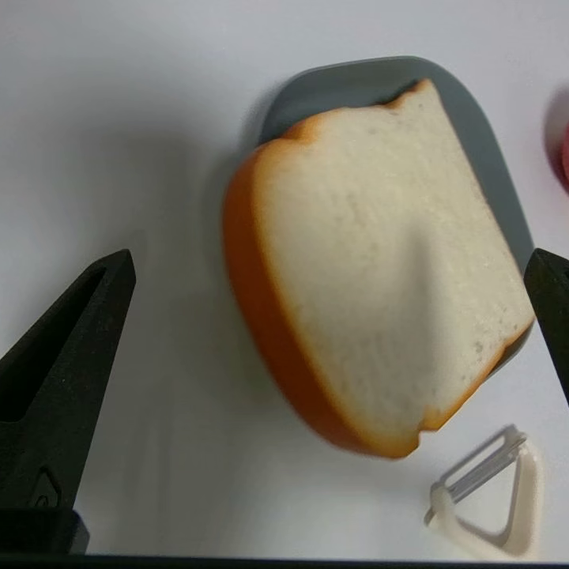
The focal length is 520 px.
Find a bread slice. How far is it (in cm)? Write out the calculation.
Position in the image: (376, 279)
Edges: (302, 121), (441, 425)
Size in pixels = √((441 - 302)² + (425 - 121)²) = 334 px
True size ≈ 11.1 cm
Distance = focal length · true size / size in pixels = 520 · 11.1 / 334 = 17.3 cm
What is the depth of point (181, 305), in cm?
17.5
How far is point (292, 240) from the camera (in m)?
0.155
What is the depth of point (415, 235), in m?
0.184
